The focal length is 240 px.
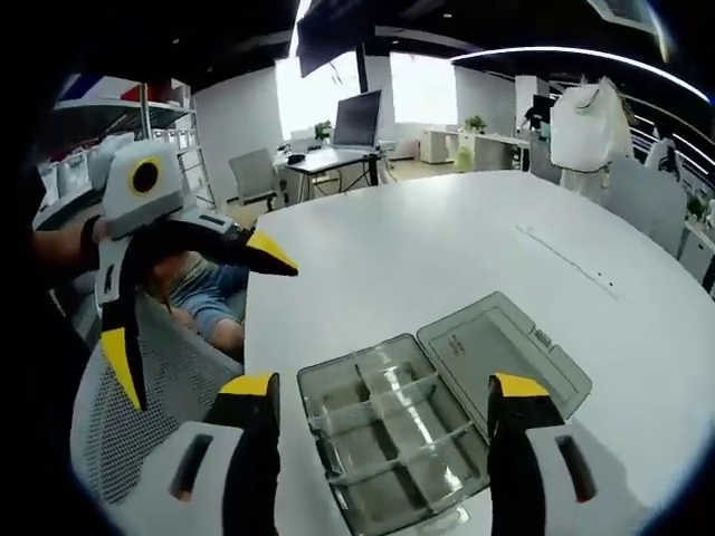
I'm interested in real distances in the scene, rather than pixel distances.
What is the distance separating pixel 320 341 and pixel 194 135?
3635mm

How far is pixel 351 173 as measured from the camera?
118.2 cm

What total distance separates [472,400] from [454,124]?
5.78m

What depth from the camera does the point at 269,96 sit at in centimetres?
302.2

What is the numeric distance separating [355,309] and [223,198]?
15.532 ft

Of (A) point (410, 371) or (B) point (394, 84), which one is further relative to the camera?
(B) point (394, 84)

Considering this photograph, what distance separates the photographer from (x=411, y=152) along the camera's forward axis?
461.3 cm

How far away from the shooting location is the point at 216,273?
82.5cm

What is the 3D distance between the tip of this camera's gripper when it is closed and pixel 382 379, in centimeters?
11.7

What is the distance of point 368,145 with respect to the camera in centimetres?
77.1

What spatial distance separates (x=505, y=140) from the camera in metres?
2.99

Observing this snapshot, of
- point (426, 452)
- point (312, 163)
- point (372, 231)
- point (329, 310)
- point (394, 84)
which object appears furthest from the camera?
point (394, 84)

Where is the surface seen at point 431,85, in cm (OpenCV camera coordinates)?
(119.9, -403.2, 380.9)

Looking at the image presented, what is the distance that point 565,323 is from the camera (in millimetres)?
248

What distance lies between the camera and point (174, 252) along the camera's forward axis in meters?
0.16

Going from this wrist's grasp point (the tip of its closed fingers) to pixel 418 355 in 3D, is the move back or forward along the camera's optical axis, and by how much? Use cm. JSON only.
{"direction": "forward", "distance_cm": 8.5}

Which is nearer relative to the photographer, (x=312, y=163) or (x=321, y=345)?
(x=321, y=345)

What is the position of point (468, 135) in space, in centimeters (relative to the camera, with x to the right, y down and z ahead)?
(159.1, -234.8, 334.7)

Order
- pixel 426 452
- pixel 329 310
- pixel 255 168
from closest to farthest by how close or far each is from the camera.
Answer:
pixel 426 452 → pixel 329 310 → pixel 255 168

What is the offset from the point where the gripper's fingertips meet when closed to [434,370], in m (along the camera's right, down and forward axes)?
(0.039, 0.030, 0.061)

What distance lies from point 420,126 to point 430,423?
17.495 feet

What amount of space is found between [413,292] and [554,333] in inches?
8.40

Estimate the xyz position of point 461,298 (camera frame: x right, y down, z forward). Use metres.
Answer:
(0.121, 0.038, 0.316)

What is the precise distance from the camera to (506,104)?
14.240 ft

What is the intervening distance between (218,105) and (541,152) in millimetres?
4918

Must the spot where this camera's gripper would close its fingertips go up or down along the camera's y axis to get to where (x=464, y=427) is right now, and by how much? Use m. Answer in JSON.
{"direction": "down", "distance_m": 0.057}

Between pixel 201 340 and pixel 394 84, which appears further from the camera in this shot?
pixel 394 84
